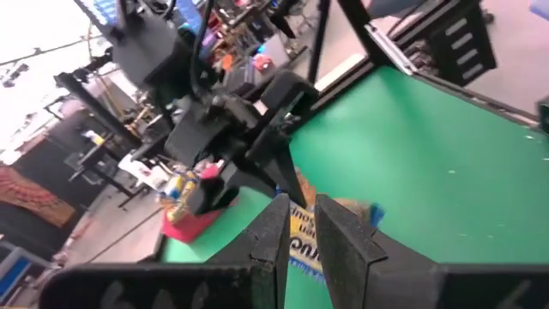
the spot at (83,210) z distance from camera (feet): 18
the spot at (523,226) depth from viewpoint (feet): 1
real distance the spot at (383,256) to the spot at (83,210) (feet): 22
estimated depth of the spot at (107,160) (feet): 15
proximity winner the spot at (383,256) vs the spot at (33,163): spot at (383,256)
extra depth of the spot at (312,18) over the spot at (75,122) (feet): 3
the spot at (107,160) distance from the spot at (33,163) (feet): 5
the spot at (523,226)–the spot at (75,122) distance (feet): 15
